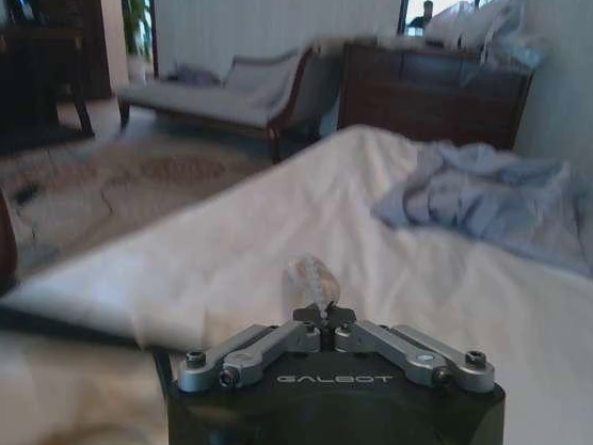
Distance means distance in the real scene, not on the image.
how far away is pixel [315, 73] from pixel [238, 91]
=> 98 centimeters
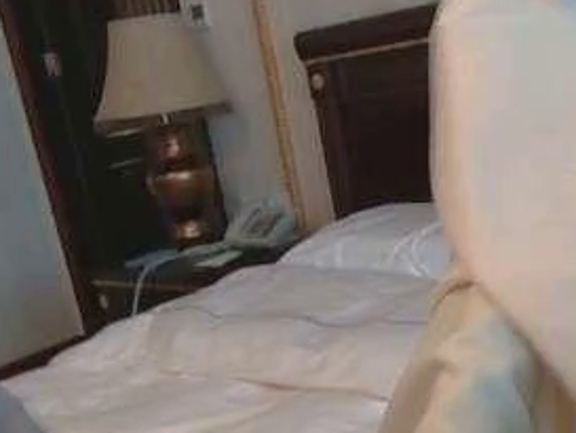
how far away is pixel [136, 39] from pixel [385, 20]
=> 80 centimeters
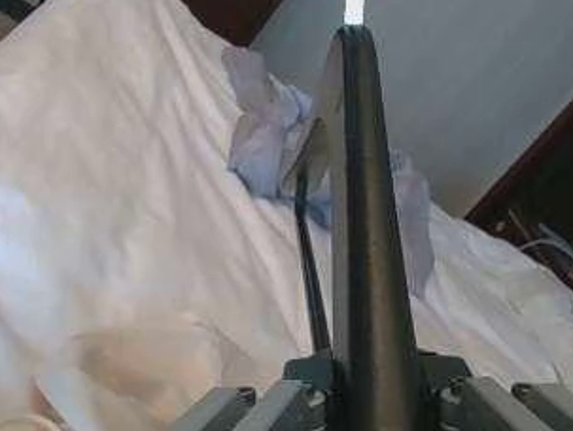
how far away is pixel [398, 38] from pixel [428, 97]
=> 35 centimeters
